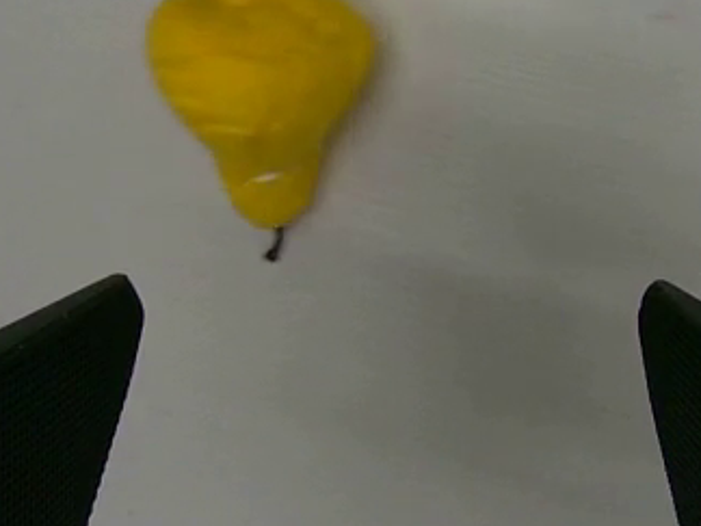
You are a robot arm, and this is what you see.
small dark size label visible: no
depth reading for point (x=152, y=414) (inches): 13.5
point (x=399, y=176) observed depth (inches): 10.9
pear position in the image: (x=260, y=81)
